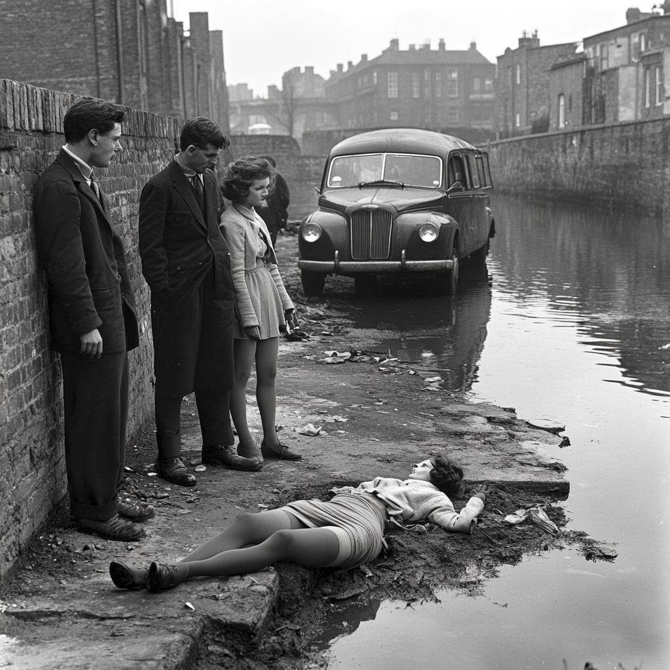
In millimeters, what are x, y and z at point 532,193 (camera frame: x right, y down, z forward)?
(9532, -6813, 43844)

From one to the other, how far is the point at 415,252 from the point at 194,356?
25.8 ft

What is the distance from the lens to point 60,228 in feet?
12.5

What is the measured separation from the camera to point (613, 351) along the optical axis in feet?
30.1

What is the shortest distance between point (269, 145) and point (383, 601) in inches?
2242

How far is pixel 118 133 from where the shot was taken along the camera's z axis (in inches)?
156

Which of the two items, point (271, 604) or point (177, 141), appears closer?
point (271, 604)

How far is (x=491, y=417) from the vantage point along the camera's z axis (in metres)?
6.72

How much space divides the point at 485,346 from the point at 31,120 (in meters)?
6.57

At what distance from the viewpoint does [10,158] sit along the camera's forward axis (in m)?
3.63

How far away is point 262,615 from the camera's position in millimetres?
3375

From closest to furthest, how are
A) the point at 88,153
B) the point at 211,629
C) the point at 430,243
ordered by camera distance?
the point at 211,629 → the point at 88,153 → the point at 430,243

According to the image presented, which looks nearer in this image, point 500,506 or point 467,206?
point 500,506

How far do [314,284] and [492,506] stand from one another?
8611 mm

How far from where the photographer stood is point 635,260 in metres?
16.8

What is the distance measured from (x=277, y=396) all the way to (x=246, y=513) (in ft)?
11.9

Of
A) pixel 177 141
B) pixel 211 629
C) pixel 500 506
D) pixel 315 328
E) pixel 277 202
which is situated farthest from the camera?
pixel 277 202

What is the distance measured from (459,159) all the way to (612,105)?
36.9 metres

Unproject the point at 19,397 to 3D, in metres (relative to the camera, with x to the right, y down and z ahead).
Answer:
(-1.29, 0.26, 3.71)

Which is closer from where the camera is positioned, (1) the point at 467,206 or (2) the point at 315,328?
(2) the point at 315,328

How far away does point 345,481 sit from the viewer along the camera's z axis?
16.7ft

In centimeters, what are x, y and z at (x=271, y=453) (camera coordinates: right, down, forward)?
(-38, 71, 546)

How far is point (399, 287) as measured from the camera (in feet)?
45.4
